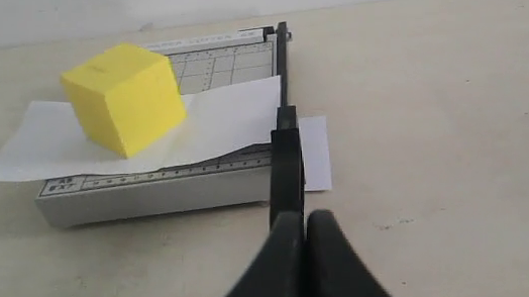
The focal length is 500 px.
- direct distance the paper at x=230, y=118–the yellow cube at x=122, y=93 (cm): 9
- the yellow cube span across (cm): 9
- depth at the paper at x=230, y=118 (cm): 42
